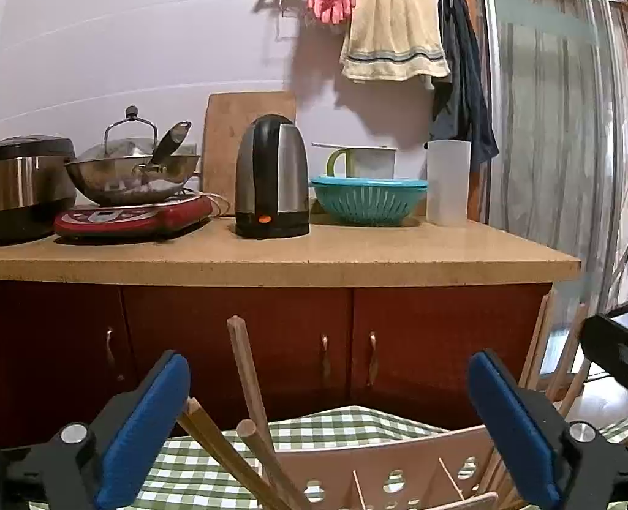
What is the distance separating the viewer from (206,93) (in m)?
1.017

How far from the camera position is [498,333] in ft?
1.946

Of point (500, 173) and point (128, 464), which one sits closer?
point (128, 464)

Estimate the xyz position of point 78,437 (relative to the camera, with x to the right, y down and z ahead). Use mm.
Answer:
(-55, 42, 68)

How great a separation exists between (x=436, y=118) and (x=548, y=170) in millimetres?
722

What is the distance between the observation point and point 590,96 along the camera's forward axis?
1.247m

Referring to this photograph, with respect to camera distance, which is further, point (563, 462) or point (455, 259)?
point (455, 259)

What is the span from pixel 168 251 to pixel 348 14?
79.2cm

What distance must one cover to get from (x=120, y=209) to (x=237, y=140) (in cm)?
43.2

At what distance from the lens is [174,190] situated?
790mm

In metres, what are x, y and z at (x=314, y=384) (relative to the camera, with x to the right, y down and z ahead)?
(-0.001, 0.214, 0.598)

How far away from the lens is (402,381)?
604 millimetres

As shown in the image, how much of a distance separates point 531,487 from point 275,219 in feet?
2.127

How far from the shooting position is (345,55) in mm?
951

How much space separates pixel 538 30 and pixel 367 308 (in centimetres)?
152.4

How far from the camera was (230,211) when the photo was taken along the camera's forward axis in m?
1.009

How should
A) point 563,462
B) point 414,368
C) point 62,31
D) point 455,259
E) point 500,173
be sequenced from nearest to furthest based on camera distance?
1. point 563,462
2. point 455,259
3. point 414,368
4. point 62,31
5. point 500,173

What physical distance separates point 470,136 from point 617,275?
127.1 centimetres

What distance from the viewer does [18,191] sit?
2.091 feet

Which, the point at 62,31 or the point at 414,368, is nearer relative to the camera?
the point at 414,368

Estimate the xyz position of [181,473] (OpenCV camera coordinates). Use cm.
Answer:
(-15.4, 24.8, 36.0)

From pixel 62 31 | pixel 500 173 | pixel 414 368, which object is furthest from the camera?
pixel 500 173

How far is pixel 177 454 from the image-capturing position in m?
0.396
